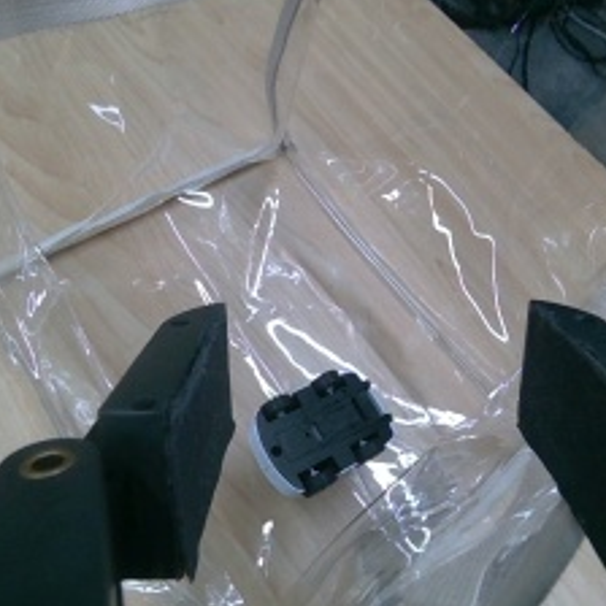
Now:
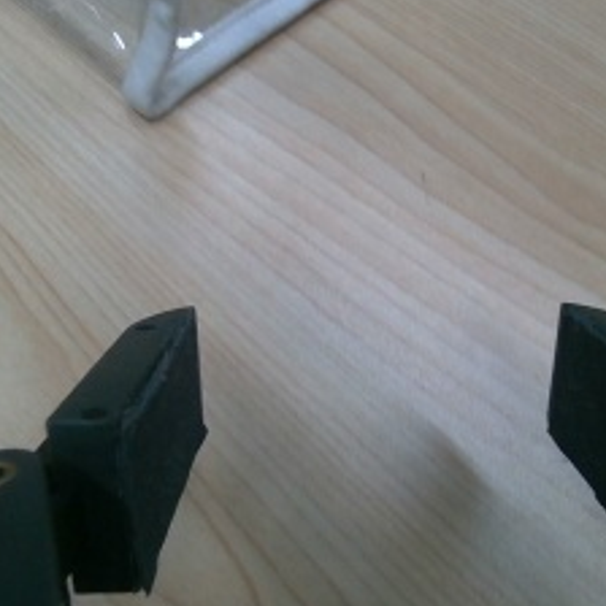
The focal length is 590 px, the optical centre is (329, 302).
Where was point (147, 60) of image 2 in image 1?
out of view
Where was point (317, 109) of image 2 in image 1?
out of view
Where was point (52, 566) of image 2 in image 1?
on the gripper
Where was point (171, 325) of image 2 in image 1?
on the gripper
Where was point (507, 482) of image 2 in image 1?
out of view
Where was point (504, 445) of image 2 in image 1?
out of view
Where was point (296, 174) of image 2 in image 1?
out of view
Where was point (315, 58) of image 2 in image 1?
out of view
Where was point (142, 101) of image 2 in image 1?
out of view
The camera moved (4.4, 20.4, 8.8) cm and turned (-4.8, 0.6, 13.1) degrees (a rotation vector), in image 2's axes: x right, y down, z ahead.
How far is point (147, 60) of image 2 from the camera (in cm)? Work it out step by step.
Same point in image 1: out of view, so can't triangulate
Estimated depth ≈ 14.2 cm
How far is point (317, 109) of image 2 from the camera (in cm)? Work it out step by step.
Same point in image 1: out of view, so can't triangulate
Estimated depth ≈ 16.0 cm
